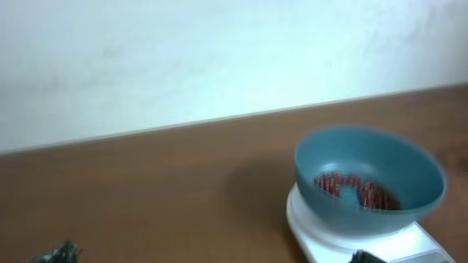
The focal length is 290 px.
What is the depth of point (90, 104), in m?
0.574
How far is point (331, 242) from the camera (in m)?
0.346
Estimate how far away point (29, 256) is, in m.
0.383
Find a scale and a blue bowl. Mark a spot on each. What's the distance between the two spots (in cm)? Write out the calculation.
Scale: at (405, 247), depth ≈ 34.7 cm
Blue bowl: at (365, 152), depth ≈ 41.8 cm
Gap across the image ≈ 11.7 cm
Depth gap = 41.8 - 34.7 = 7.1 cm
Distance = sqrt(gap across the image^2 + depth gap^2) = sqrt(11.7^2 + 7.1^2) = 13.7 cm
